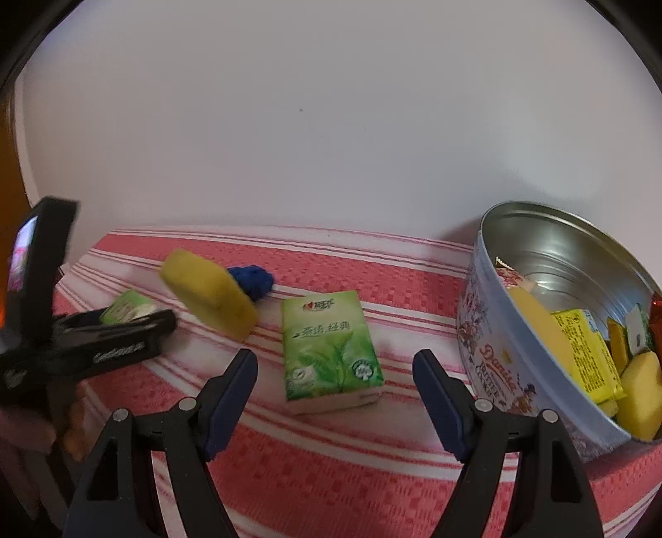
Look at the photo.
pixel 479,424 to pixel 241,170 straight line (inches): 13
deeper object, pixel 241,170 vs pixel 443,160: pixel 241,170
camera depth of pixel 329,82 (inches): 8
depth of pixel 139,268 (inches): 11
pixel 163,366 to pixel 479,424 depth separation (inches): 4
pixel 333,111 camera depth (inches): 8
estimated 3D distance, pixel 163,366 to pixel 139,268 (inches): 7
